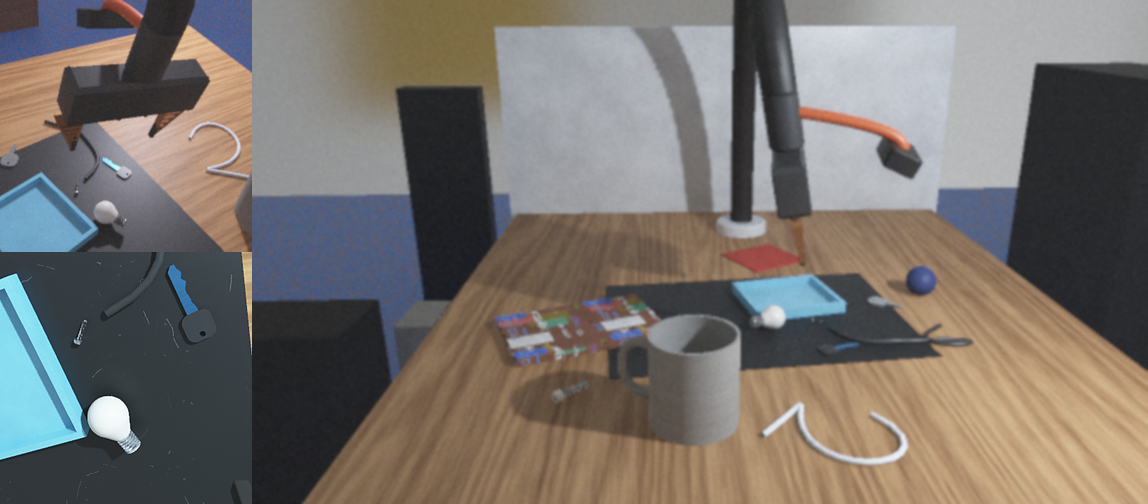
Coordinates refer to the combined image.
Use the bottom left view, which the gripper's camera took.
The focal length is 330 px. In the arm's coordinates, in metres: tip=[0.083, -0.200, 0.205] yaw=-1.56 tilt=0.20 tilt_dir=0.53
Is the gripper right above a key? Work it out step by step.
Key: pixel (194, 314)
Going straight down, the gripper lands at: (130, 370)
Error right in the picture ≈ 0.042 m
Error up in the picture ≈ 0.043 m
Picture right, in the arm's axes = (cos(yaw), sin(yaw)) = (cos(-1.56), sin(-1.56)) = (0.011, -1.000)
Picture up, in the arm's axes = (-sin(yaw), cos(yaw)) = (1.000, 0.011)
Move = error right × picture right + error up × picture up = 0.042 × (0.011, -1.000) + 0.043 × (1.000, 0.011) = (0.043, -0.042) m
New position = tip + move = (0.083, -0.200) + (0.043, -0.042) = (0.126, -0.242) m
Length of the move = √(0.043² + (-0.042)²) = 0.060 m
Lined up (within 0.02 m)? 0.060 ≥ 0.02, so no
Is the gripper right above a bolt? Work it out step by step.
Bolt: pixel (79, 335)
Going straight down, the gripper lands at: (130, 370)
Error right in the picture ≈ -0.035 m
Error up in the picture ≈ 0.027 m
Picture right, in the arm's axes = (cos(yaw), sin(yaw)) = (cos(-1.56), sin(-1.56)) = (0.011, -1.000)
Picture up, in the arm's axes = (-sin(yaw), cos(yaw)) = (1.000, 0.011)
Move = error right × picture right + error up × picture up = -0.035 × (0.011, -1.000) + 0.027 × (1.000, 0.011) = (0.027, 0.035) m
New position = tip + move = (0.083, -0.200) + (0.027, 0.035) = (0.110, -0.165) m
Length of the move = √(0.027² + 0.035²) = 0.044 m
Lined up (within 0.02 m)? 0.044 ≥ 0.02, so no
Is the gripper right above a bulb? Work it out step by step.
Bulb: pixel (112, 422)
Going straight down, the gripper lands at: (130, 370)
Error right in the picture ≈ -0.009 m
Error up in the picture ≈ -0.027 m
Picture right, in the arm's axes = (cos(yaw), sin(yaw)) = (cos(-1.56), sin(-1.56)) = (0.011, -1.000)
Picture up, in the arm's axes = (-sin(yaw), cos(yaw)) = (1.000, 0.011)
Move = error right × picture right + error up × picture up = -0.009 × (0.011, -1.000) + (-0.027) × (1.000, 0.011) = (-0.027, 0.009) m
New position = tip + move = (0.083, -0.200) + (-0.027, 0.009) = (0.056, -0.191) m
Length of the move = √((-0.027)² + 0.009²) = 0.028 m
Lined up (within 0.02 m)? 0.028 ≥ 0.02, so no
